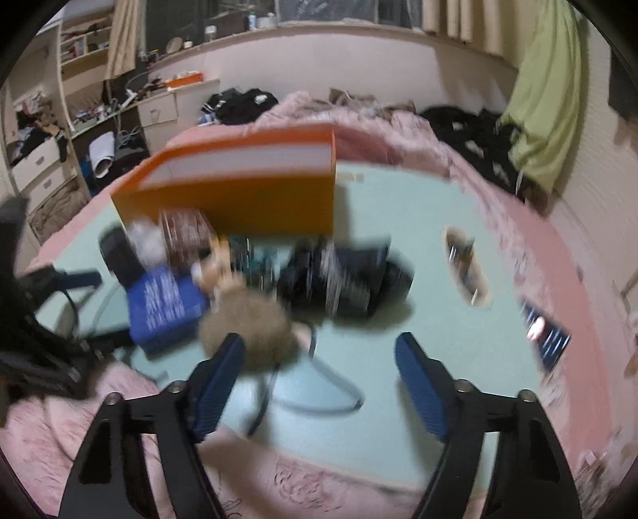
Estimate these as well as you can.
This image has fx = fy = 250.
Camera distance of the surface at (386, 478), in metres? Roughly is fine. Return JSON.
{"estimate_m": 0.09}
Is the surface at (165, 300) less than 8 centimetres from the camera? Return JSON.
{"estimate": false}
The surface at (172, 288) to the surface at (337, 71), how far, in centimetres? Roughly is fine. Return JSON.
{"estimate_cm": 137}
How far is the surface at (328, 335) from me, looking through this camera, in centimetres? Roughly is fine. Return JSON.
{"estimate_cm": 16}
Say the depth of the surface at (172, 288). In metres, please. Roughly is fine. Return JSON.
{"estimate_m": 0.16}
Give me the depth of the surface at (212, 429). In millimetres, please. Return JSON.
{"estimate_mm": 67}
